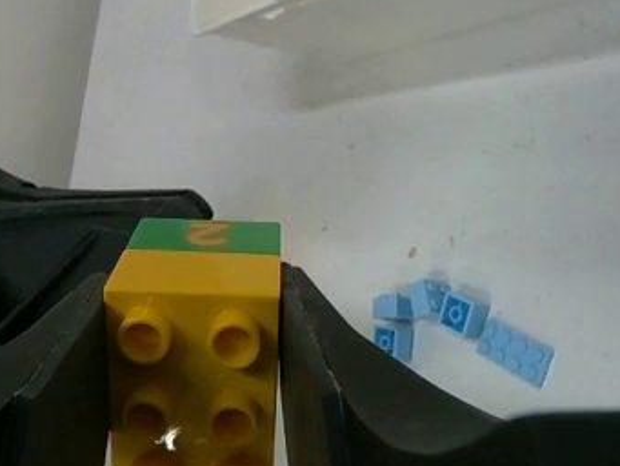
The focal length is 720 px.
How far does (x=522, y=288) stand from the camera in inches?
12.10

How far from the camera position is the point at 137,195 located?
0.778 feet

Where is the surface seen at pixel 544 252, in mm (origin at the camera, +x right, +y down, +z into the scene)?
(93, 7, 302)

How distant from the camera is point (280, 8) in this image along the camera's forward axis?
1.074ft

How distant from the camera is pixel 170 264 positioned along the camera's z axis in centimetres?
13.7

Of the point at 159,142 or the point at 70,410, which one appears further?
the point at 159,142

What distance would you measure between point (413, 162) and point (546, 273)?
0.094m

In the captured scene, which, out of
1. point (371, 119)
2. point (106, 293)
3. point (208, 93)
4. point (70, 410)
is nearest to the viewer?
point (70, 410)

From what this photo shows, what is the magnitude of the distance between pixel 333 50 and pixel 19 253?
220 millimetres

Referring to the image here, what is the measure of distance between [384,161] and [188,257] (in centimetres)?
25.4

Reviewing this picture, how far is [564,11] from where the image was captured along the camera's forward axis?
0.308 metres

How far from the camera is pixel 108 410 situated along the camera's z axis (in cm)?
12.7

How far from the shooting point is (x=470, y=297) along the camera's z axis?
328mm

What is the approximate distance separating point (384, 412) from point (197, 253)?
72 mm

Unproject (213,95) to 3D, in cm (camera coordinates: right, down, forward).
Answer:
(-7.4, -10.5, 54.2)

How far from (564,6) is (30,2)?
27.20 inches

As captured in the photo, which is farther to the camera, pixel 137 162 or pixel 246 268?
pixel 137 162

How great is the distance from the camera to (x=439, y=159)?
353 millimetres

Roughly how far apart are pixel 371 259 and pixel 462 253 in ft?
0.192

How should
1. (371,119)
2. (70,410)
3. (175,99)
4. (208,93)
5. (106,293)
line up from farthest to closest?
(175,99) > (208,93) > (371,119) > (106,293) > (70,410)

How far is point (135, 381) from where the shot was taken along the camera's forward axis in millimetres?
131

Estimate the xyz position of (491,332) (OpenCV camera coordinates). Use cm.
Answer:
(7.5, 4.1, 31.3)

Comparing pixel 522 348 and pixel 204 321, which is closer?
pixel 204 321
